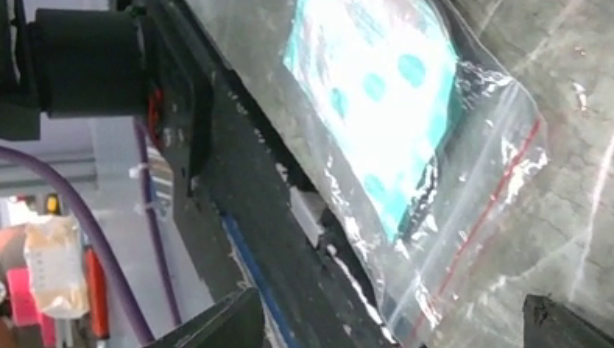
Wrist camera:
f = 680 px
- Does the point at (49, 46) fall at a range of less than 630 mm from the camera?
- Yep
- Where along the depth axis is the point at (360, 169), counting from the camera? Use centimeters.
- 21.1 cm
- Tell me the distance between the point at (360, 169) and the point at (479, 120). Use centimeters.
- 6.0 cm
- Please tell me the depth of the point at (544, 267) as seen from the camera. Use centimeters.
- 14.3 cm
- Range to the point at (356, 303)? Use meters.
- 0.229 m
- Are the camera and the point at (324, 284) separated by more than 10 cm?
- Yep
